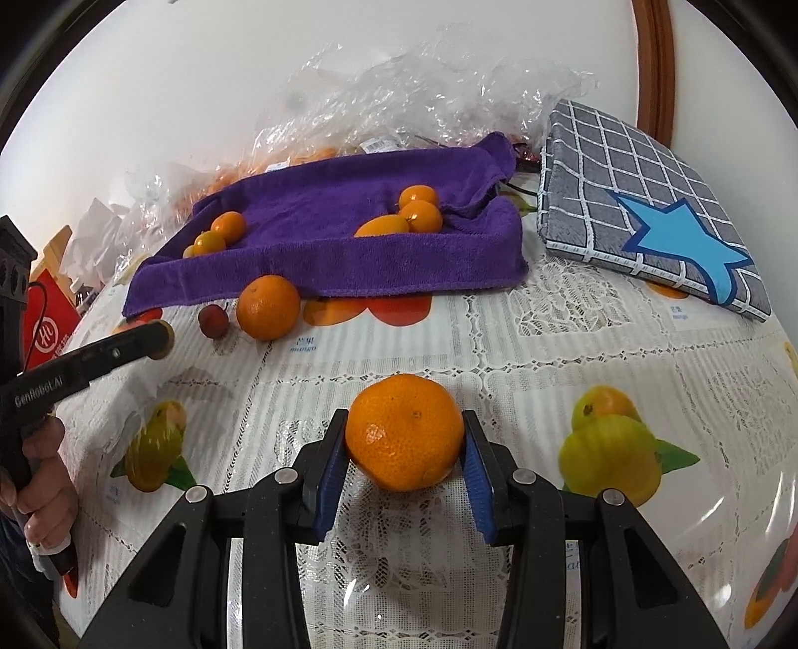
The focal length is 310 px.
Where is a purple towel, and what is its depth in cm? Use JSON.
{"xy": [303, 215], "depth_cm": 28.7}
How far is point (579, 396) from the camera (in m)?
0.129
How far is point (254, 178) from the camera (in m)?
0.342
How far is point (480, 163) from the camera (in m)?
0.272
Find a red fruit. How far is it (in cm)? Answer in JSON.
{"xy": [214, 323], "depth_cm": 18.0}
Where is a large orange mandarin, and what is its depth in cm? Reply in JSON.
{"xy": [403, 438], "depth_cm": 9.6}
